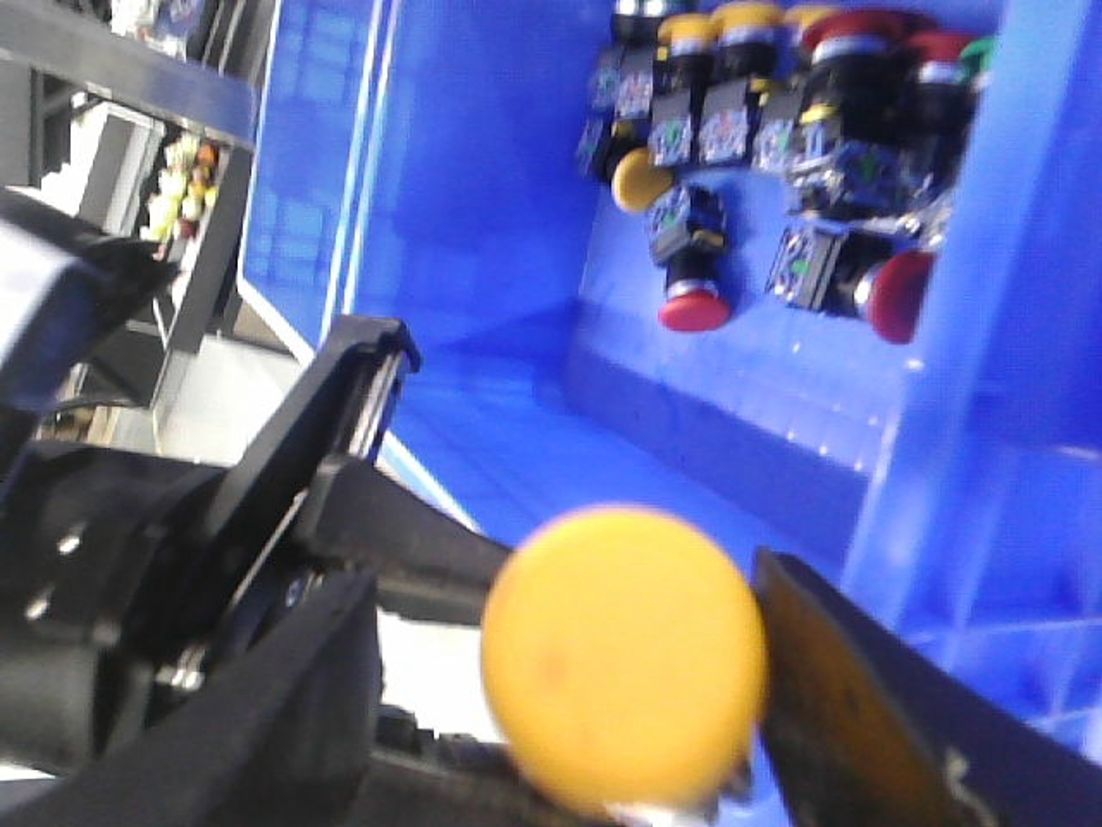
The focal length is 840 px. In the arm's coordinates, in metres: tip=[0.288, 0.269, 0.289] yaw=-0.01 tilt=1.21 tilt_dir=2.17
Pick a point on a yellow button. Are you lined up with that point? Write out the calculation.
Yellow button: pixel (625, 636)
Going straight down, the gripper lands at: (562, 624)
Gap right in the picture ≈ 0.014 m
Gap up in the picture ≈ -0.005 m
Picture right, in the arm's axes = (cos(yaw), sin(yaw)) = (cos(-0.01), sin(-0.01)) = (1.000, -0.010)
Picture up, in the arm's axes = (-sin(yaw), cos(yaw)) = (0.010, 1.000)
Move = gap right × picture right + gap up × picture up = 0.014 × (1.000, -0.010) + (-0.005) × (0.010, 1.000) = (0.014, -0.005) m
Goal = tip + move = (0.288, 0.269) + (0.014, -0.005) = (0.302, 0.264) m
Length of the move = √(0.014² + (-0.005)²) = 0.015 m
Lined up (within 0.02 m)? 0.015 < 0.02, so yes
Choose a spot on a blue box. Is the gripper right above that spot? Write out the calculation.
Blue box: pixel (927, 469)
Going straight down, the gripper lands at: (562, 624)
Gap right in the picture ≈ 0.013 m
Gap up in the picture ≈ 0.035 m
Picture right, in the arm's axes = (cos(yaw), sin(yaw)) = (cos(-0.01), sin(-0.01)) = (1.000, -0.010)
Picture up, in the arm's axes = (-sin(yaw), cos(yaw)) = (0.010, 1.000)
Move = gap right × picture right + gap up × picture up = 0.013 × (1.000, -0.010) + 0.035 × (0.010, 1.000) = (0.013, 0.035) m
Goal = tip + move = (0.288, 0.269) + (0.013, 0.035) = (0.301, 0.304) m
Length of the move = √(0.013² + 0.035²) = 0.037 m
Lined up (within 0.02 m)? 0.037 ≥ 0.02, so no
